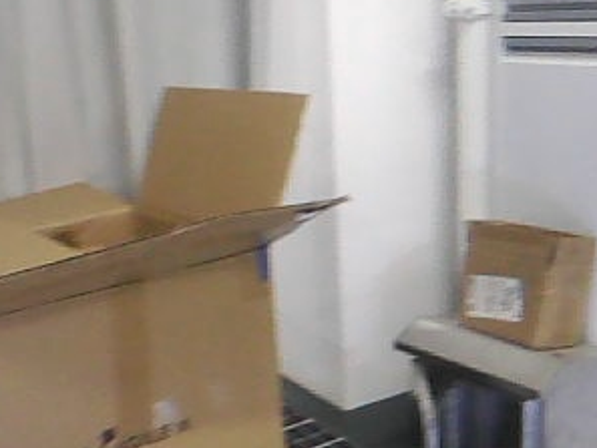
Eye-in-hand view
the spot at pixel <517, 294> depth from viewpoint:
1.761m.
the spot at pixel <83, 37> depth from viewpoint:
1.835m.
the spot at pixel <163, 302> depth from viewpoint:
1.330m.
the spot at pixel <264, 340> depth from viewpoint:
1.430m.
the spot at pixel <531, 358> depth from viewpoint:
1.721m.
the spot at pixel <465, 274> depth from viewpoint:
1.865m.
